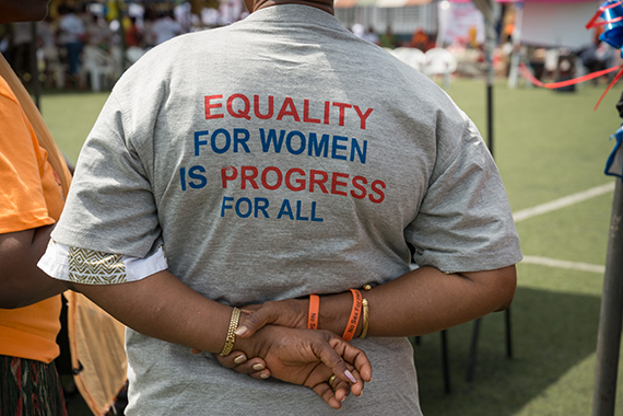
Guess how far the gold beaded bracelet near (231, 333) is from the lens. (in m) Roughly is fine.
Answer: 1.13 m
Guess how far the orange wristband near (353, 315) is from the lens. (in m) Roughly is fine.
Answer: 1.17 m
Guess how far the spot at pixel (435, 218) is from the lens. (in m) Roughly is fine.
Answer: 1.19 m
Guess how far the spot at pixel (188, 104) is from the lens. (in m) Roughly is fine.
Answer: 1.10 m
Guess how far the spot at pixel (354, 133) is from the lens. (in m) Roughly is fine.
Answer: 1.12 m
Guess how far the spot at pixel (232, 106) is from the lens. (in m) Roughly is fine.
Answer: 1.10 m
